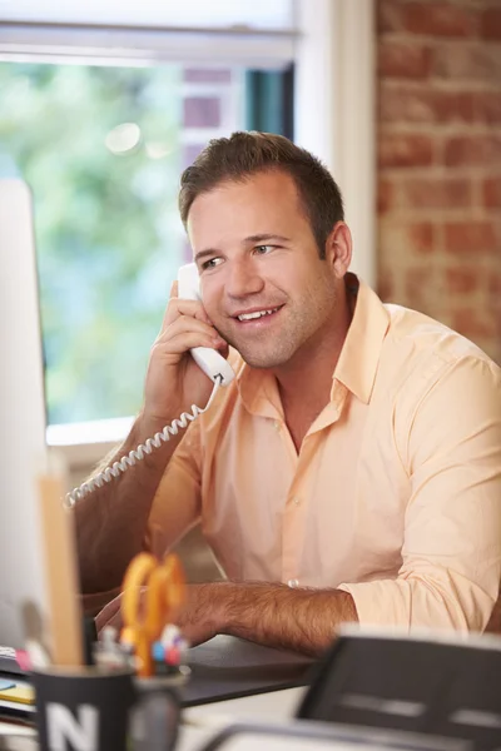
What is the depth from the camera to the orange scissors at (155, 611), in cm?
171.4
